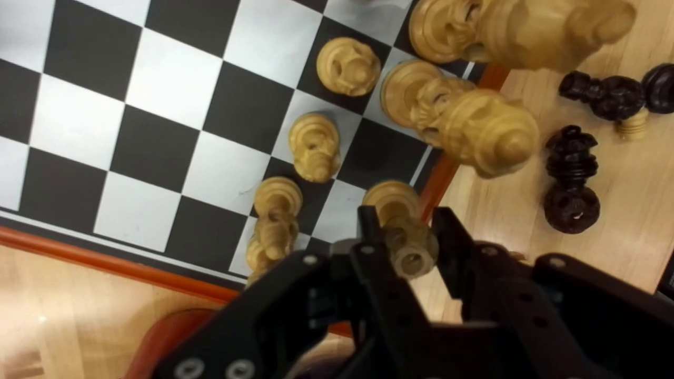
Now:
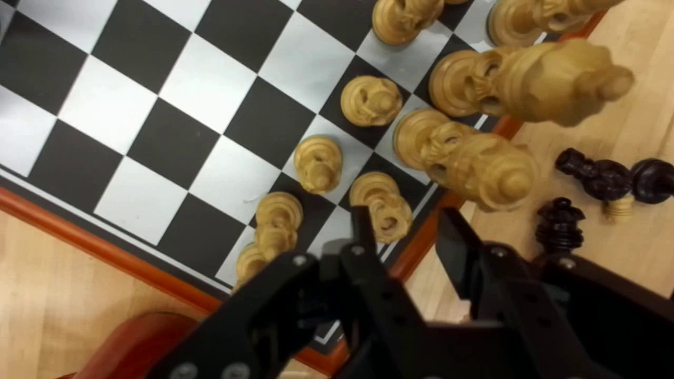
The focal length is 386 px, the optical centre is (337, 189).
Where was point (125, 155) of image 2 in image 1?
[108, 170]
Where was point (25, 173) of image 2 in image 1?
[15, 207]
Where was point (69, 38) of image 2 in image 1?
[16, 60]
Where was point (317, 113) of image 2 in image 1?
[295, 88]
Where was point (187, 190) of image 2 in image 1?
[180, 193]
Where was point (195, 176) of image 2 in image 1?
[185, 178]
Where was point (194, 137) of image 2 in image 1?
[174, 138]
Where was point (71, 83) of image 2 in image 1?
[33, 107]
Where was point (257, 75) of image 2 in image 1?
[222, 59]
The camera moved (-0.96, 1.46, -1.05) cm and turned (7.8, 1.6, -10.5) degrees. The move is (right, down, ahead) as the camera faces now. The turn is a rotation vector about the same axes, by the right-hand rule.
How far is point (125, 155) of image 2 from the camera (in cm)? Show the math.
Match in image 1: (108, 170)
Lens distortion: small
With the camera's turn undone = (108, 170) rotated by (-7.8, -1.6, 10.5) degrees = (97, 179)
Disparity in x = 97 - 125 = -28 px
Pixels from centre = 97 - 337 = -240 px
Depth = (focal length × move right - pixels from centre × move ahead) / disparity = (386 × (-0.96) - (-240) × (-1.05)) / (-28) = (-370.56 - 252) / (-28) = -622.56 / (-28) = 22.2 cm
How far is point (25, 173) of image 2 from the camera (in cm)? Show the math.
Match in image 1: (15, 207)
Lens distortion: small
With the camera's turn undone = (15, 207) rotated by (-7.8, -1.6, 10.5) degrees = (-8, 199)
Disparity in x = -8 - 25 = -33 px
Pixels from centre = -8 - 337 = -345 px
Depth = (focal length × move right - pixels from centre × move ahead) / disparity = (386 × (-0.96) - (-345) × (-1.05)) / (-33) = (-370.56 - 362.25) / (-33) = -732.81 / (-33) = 22.2 cm
